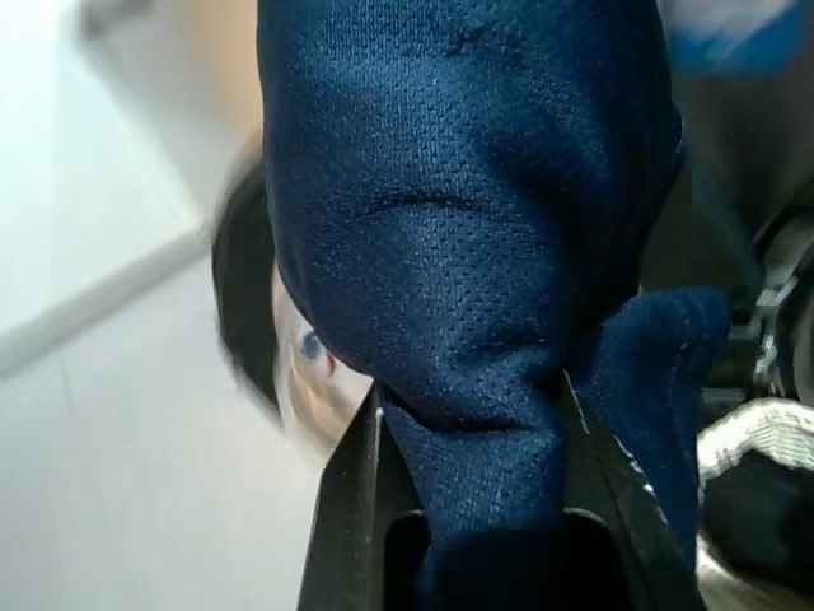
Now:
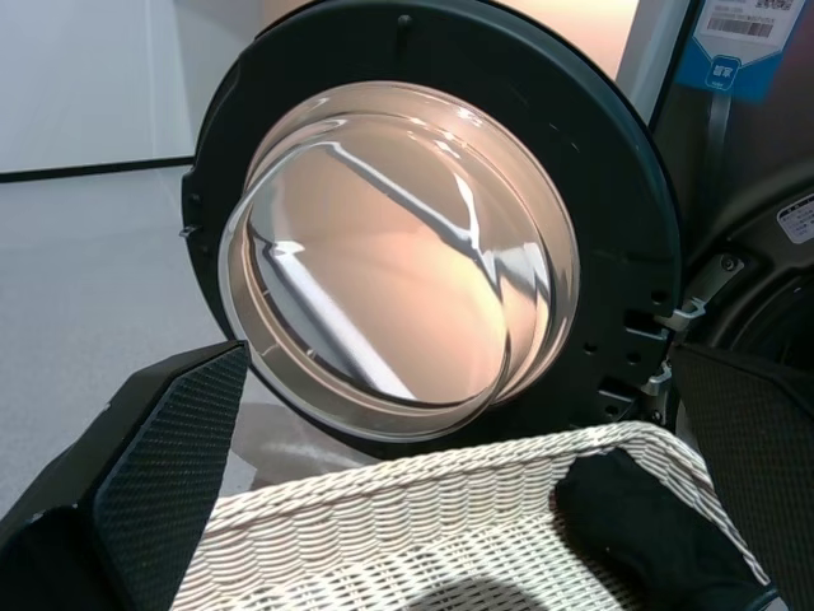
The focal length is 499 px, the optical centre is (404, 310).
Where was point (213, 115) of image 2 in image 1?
[236, 266]
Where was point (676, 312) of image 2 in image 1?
[764, 298]
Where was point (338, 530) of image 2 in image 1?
out of view
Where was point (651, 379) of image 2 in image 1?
[759, 363]
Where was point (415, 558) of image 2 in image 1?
out of view
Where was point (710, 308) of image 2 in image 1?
[801, 276]
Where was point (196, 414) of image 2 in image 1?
on the gripper
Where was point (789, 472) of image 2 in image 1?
on the gripper
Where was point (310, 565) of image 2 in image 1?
out of view
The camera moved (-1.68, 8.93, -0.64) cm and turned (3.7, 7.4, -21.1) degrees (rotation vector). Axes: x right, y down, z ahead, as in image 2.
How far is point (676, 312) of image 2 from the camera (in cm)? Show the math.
Same point in image 1: (764, 298)
Lens distortion: small
With the camera's turn undone = (764, 298) rotated by (-3.7, -7.4, 21.1) degrees = (654, 440)
Parallax in y = 440 − 312 = 128 px
Pixels from centre = 440 − 310 = 130 px
Depth = (focal length × move down − pixels from centre × move ahead) ÷ parallax = (499 × 8.93 − 130 × (-0.64)) ÷ 128 = (4456.07 − (-83.2)) ÷ 128 = 4539.27 ÷ 128 = 35.5 cm
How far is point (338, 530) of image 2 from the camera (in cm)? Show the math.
Same point in image 1: out of view, so can't triangulate
Estimated depth ≈ 29.5 cm
